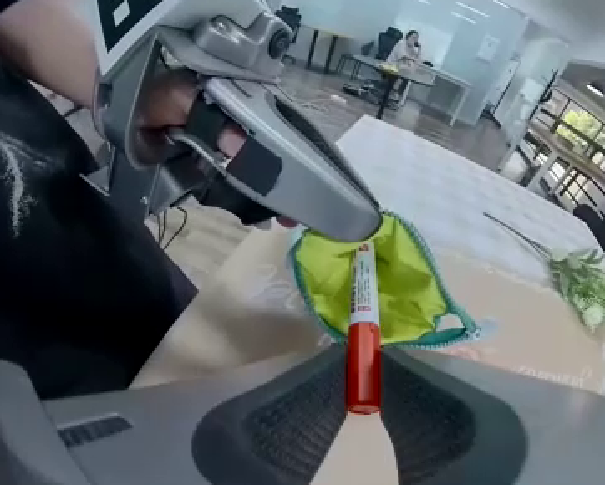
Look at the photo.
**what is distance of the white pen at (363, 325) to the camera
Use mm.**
101 millimetres

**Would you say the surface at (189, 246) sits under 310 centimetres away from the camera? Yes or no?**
yes

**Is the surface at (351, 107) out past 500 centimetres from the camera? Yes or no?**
no

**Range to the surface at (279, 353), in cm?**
21.0 centimetres

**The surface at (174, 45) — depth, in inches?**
3.8 inches

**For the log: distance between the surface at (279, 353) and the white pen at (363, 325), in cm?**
13.2 centimetres

